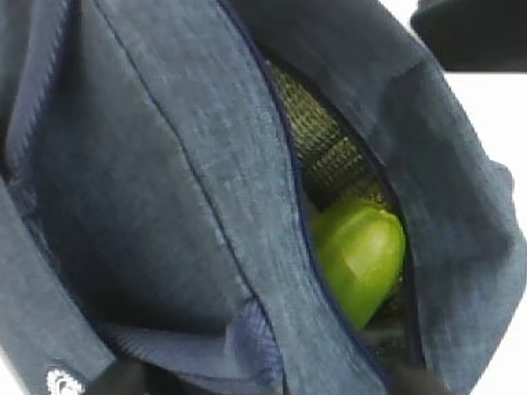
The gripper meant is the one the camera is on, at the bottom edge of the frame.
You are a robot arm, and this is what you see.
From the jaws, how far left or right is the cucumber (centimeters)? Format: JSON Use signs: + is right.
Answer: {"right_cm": 3.2}
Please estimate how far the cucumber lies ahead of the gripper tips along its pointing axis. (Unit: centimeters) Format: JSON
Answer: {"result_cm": 9.5}
